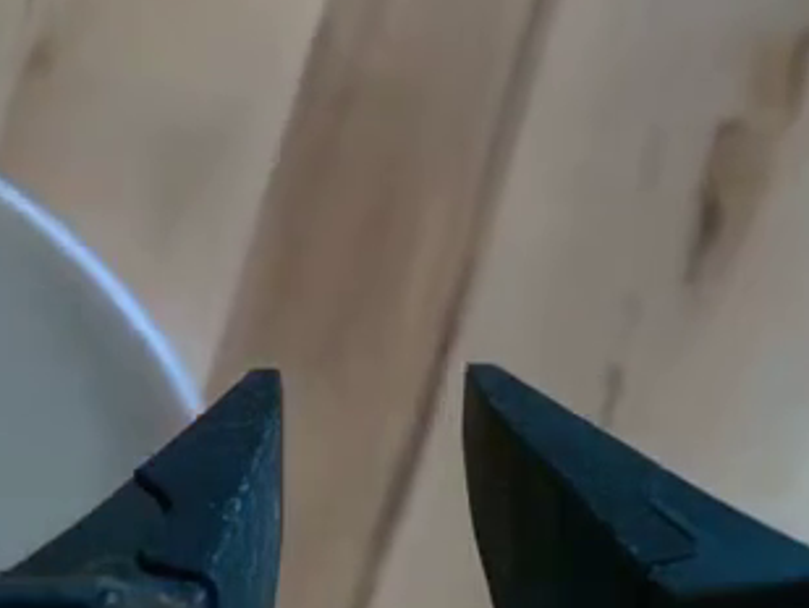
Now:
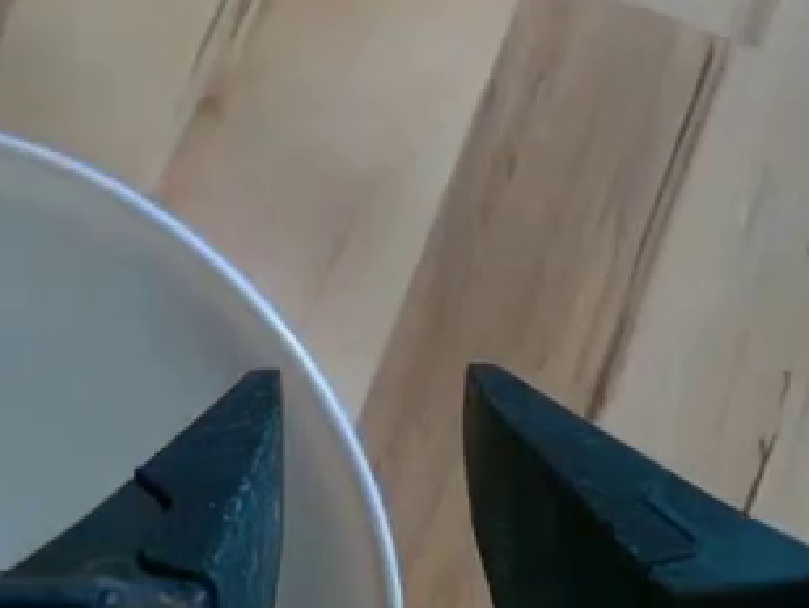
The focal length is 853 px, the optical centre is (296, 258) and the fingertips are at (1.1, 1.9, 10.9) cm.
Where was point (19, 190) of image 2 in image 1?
out of view
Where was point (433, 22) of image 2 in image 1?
out of view
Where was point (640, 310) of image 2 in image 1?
[485, 247]
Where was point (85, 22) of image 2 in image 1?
out of view
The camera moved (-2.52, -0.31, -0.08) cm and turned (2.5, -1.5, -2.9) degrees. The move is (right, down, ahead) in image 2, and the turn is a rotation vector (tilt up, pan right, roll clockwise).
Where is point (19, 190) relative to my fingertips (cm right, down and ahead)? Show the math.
Match in image 1: out of view, so can't triangulate
Estimated depth ≈ 15.6 cm
Right of the camera = (x - centre x) * depth / focal length = (19 - 296) * 15.6 / 853 = -5.1 cm
Down from the camera = (y - centre y) * depth / focal length = (190 - 258) * 15.6 / 853 = -1.2 cm
From the fingertips = (right, down, depth) - fingertips = (-5.1, -1.2, 15.6) - (1.1, 1.9, 10.9) = (-6.2, -3.1, 4.7) cm
Between the fingers? no
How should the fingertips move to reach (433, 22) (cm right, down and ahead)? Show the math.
Match in image 1: out of view, so can't triangulate
Estimated depth ≈ 15.7 cm
Right of the camera = (x - centre x) * depth / focal length = (433 - 296) * 15.7 / 853 = 2.5 cm
Down from the camera = (y - centre y) * depth / focal length = (22 - 258) * 15.7 / 853 = -4.3 cm
From the fingertips = (right, down, depth) - fingertips = (2.5, -4.3, 15.7) - (1.1, 1.9, 10.9) = (1.4, -6.2, 4.8) cm
Between the fingers? no
